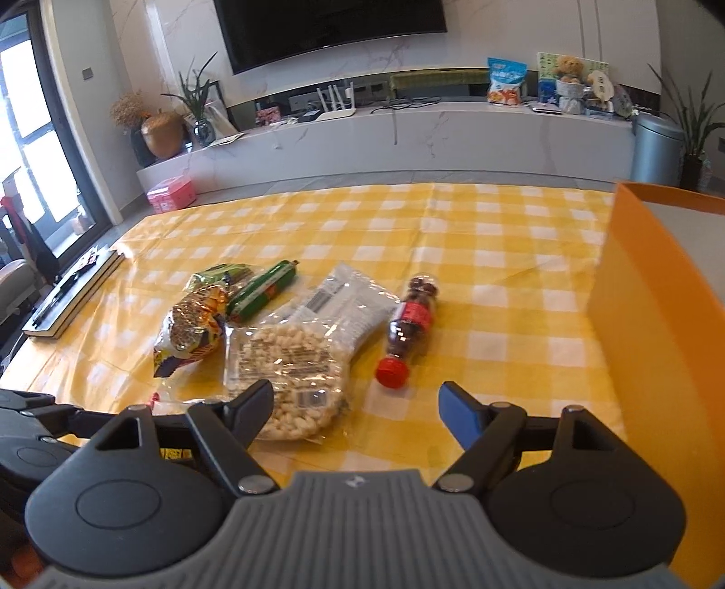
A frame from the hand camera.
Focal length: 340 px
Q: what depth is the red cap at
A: 21.1cm
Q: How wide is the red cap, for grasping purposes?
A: 2.1cm
